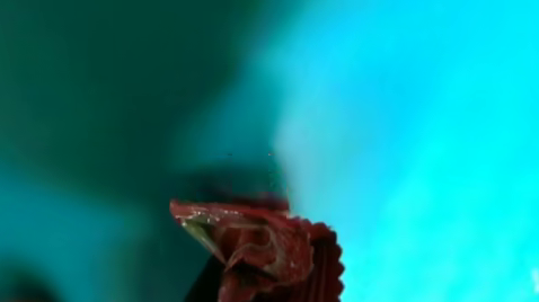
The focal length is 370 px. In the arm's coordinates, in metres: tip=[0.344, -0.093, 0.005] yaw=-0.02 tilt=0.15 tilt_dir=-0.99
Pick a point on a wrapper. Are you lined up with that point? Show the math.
Wrapper: at (266, 260)
Spot straight below the gripper: (226, 239)
Gap right in the picture ≈ 0.007 m
Gap up in the picture ≈ 0.015 m (measured in the arm's xy plane; from this camera angle, the point appears below the landing spot)
Picture right, in the arm's axes = (cos(yaw), sin(yaw)) = (cos(-0.02), sin(-0.02)) = (1.000, -0.020)
Picture up, in the arm's axes = (-sin(yaw), cos(yaw)) = (0.020, 1.000)
Move = gap right × picture right + gap up × picture up = 0.007 × (1.000, -0.020) + 0.015 × (0.020, 1.000) = (0.007, 0.015) m
New position = tip + move = (0.344, -0.093) + (0.007, 0.015) = (0.351, -0.078) m
Distance to move = √(0.007² + 0.015²) = 0.017 m
Lined up (within 0.02 m)? 0.017 < 0.02, so yes
